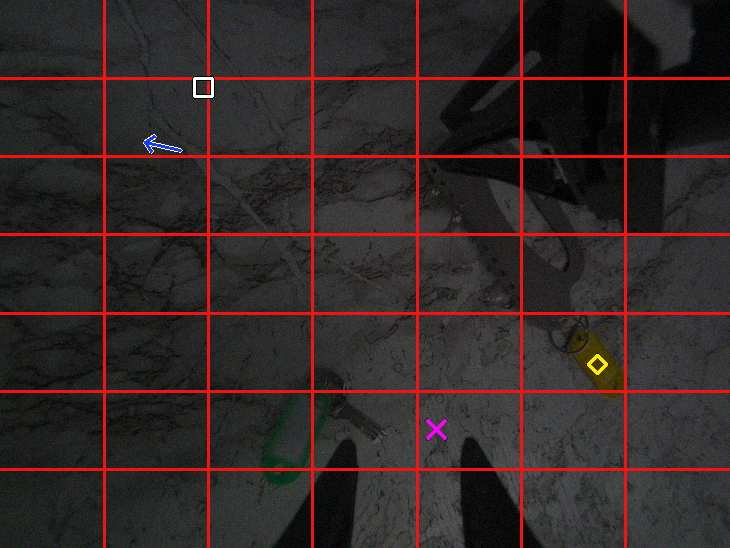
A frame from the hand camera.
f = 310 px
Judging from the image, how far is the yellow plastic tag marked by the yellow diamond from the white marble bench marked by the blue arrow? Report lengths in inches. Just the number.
12.3
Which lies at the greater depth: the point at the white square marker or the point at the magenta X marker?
point at the white square marker
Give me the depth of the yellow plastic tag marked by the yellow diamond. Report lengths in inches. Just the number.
7.3
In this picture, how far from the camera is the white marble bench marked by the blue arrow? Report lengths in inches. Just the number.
7.9
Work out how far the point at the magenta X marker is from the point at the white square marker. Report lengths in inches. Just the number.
9.7
